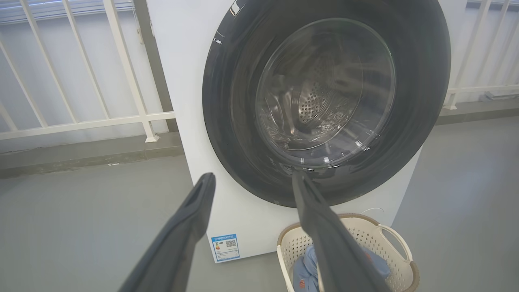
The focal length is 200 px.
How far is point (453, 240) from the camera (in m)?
0.596
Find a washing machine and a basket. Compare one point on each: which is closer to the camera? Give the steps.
Washing machine: pixel (307, 79), depth ~ 41.8 cm
Basket: pixel (365, 228), depth ~ 54.5 cm
Compare the depths: 41.8 < 54.5
Closer: washing machine
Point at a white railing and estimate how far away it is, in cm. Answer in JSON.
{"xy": [143, 118], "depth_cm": 96.5}
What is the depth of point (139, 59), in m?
0.874
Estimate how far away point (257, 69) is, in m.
0.349
